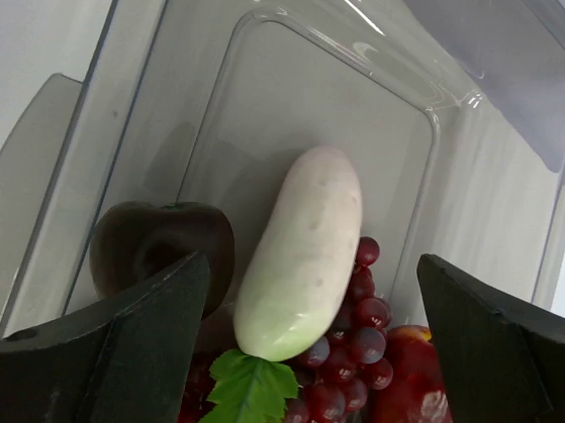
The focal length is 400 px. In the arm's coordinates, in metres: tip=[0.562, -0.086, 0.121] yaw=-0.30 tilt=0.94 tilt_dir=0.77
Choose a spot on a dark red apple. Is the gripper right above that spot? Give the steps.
Dark red apple: pixel (410, 402)
Spot straight below the gripper: (258, 244)
Gap right in the image ≈ 0.104 m
Gap up in the image ≈ -0.110 m
Image right, in the arm's axes = (cos(yaw), sin(yaw)) = (cos(-0.30), sin(-0.30)) = (0.955, -0.296)
Image up, in the arm's axes = (-sin(yaw), cos(yaw)) = (0.296, 0.955)
Move = gap right · image right + gap up · image up = 0.104 · (0.955, -0.296) + (-0.110) · (0.296, 0.955) = (0.067, -0.136) m
Goal = tip + move = (0.562, -0.086) + (0.067, -0.136) = (0.629, -0.222) m
Distance to move = √(0.067² + (-0.136)²) = 0.152 m
Lined up (within 0.02 m)? 0.152 ≥ 0.02, so no
